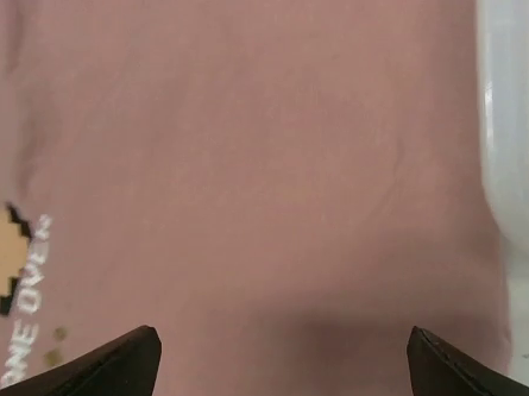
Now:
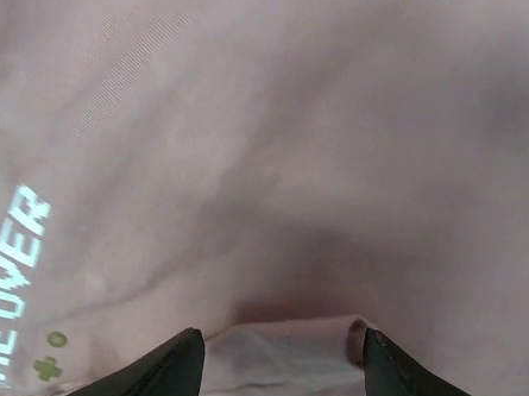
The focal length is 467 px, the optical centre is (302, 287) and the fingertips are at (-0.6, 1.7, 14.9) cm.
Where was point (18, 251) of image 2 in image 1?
[36, 256]
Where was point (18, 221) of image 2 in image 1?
[37, 237]
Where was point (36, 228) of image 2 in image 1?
[45, 235]
